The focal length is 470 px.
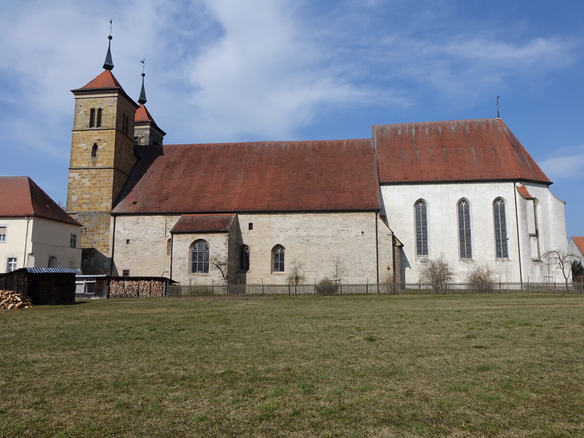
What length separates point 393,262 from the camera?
30.6 m

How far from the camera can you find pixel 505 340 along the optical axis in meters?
9.97

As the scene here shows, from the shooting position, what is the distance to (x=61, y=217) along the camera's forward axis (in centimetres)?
3095

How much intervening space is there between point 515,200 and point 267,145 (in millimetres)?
18601

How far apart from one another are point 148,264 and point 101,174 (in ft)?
25.5

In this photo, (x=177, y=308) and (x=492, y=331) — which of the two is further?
(x=177, y=308)

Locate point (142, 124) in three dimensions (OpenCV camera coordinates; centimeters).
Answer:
(-1440, -914, 4541)

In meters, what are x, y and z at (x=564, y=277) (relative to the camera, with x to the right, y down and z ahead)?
(17.54, 3.74, 30.23)

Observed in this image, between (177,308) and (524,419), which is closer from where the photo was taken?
(524,419)

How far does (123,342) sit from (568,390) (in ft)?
27.3

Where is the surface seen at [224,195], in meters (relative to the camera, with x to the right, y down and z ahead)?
(-4.80, -1.68, 33.50)

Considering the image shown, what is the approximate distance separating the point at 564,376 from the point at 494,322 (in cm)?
639

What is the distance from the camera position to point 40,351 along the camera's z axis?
9164mm

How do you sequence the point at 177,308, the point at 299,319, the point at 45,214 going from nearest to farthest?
1. the point at 299,319
2. the point at 177,308
3. the point at 45,214

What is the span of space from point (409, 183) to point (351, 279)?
8265mm

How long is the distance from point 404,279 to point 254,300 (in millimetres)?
12908

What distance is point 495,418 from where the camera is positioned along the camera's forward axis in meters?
5.18

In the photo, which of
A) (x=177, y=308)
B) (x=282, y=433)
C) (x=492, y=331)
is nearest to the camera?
(x=282, y=433)

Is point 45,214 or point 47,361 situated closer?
point 47,361

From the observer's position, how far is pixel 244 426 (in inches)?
197

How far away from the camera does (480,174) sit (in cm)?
3266

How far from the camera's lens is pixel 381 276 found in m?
30.6

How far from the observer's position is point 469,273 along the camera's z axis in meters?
31.6
